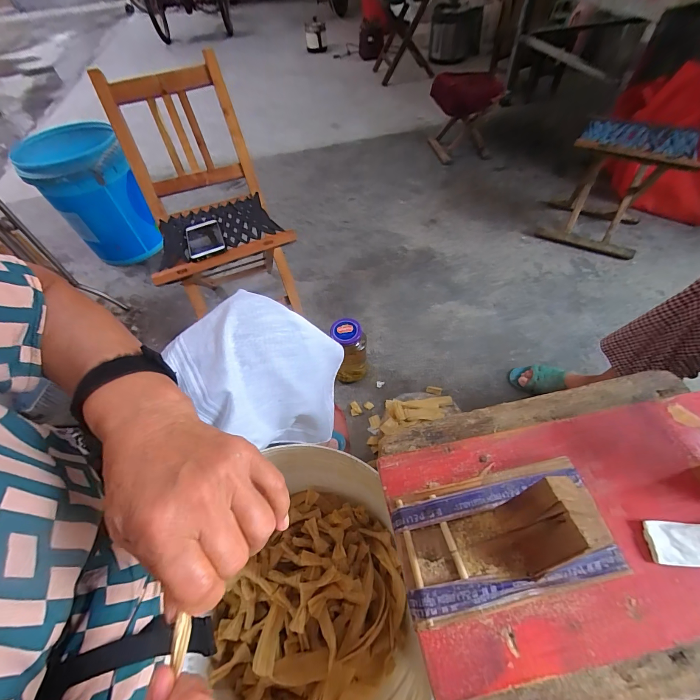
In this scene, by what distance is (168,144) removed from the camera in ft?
2.58

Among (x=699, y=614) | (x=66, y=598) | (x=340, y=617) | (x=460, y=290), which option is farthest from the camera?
(x=460, y=290)

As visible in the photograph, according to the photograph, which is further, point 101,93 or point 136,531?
point 101,93

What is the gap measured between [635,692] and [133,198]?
1.40m

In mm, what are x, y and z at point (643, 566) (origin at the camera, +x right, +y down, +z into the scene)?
(227, 168, 255)

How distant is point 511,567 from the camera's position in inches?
9.62

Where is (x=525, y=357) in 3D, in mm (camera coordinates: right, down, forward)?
(476, 19, 896)

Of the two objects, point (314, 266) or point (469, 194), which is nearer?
point (314, 266)

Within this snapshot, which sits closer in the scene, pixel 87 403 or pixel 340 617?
pixel 87 403

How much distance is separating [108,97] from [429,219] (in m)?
1.04

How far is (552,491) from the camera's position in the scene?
0.690 ft

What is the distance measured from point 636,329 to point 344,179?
1.24 metres

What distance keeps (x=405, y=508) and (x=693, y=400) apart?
1.029ft

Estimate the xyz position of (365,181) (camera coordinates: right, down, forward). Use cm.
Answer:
(6.7, -73.2, 143.1)

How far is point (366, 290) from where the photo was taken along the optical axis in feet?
3.50

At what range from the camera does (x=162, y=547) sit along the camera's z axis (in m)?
0.17

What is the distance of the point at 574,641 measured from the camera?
0.762 ft

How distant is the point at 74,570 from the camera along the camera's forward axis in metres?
0.22

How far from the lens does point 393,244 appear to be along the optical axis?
122.0 cm

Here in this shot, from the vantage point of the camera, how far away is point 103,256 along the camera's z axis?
3.722 ft

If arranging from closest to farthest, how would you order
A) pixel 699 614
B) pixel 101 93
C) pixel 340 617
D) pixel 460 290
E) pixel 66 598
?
pixel 66 598 → pixel 699 614 → pixel 340 617 → pixel 101 93 → pixel 460 290

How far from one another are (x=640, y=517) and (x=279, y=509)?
0.966 ft

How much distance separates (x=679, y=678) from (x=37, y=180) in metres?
1.46
